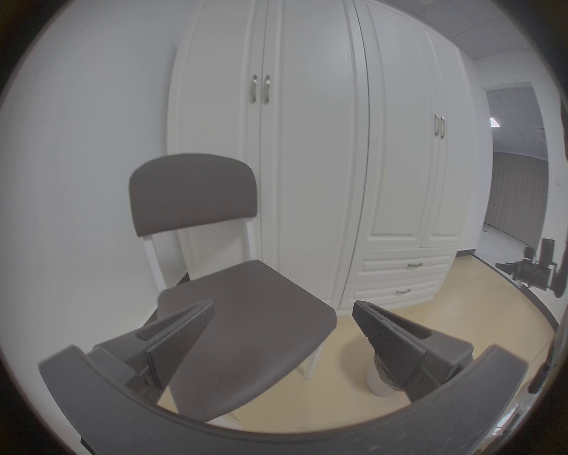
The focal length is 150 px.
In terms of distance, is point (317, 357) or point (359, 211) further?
point (359, 211)

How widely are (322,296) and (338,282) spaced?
11.3 centimetres

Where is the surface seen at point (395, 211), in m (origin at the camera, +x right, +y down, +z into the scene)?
(0.485, -0.073, 0.567)

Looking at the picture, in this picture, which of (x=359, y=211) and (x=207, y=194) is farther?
(x=359, y=211)

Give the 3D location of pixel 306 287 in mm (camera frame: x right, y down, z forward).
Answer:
(113, 288, 708)

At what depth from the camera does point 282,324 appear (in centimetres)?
30.5

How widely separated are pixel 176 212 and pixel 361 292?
0.873 m

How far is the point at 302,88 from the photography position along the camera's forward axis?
422 millimetres

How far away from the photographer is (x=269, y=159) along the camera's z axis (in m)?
0.517

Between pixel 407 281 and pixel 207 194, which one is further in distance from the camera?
pixel 407 281

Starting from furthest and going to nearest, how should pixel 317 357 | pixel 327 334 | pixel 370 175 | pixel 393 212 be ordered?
pixel 393 212 → pixel 370 175 → pixel 317 357 → pixel 327 334

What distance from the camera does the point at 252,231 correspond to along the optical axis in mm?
564

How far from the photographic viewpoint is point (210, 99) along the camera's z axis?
435 mm

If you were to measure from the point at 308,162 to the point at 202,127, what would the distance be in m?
0.424

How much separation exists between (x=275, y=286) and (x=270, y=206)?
0.292 metres

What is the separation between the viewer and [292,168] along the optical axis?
20.73 inches

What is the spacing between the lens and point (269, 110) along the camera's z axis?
1.494 ft

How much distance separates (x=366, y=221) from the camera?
586mm

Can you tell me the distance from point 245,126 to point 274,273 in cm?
52.2

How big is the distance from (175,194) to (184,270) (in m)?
0.742

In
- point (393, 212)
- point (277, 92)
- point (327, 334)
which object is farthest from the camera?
point (393, 212)

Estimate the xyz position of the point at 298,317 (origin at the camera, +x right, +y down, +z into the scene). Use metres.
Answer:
(0.038, 0.208, 0.323)

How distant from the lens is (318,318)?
32.0 cm
